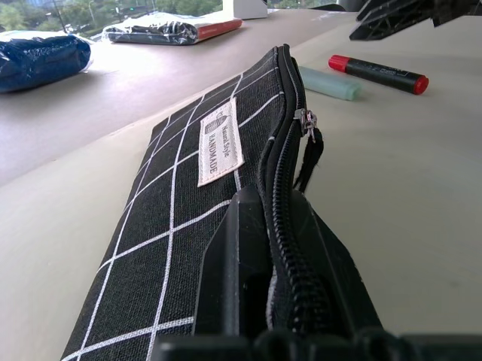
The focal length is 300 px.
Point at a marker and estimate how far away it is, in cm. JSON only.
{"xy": [414, 83], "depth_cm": 26.9}
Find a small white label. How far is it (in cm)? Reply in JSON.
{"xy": [220, 143], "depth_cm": 14.7}
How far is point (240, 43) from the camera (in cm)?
47.6
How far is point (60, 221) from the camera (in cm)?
17.9
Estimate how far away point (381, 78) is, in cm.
29.9
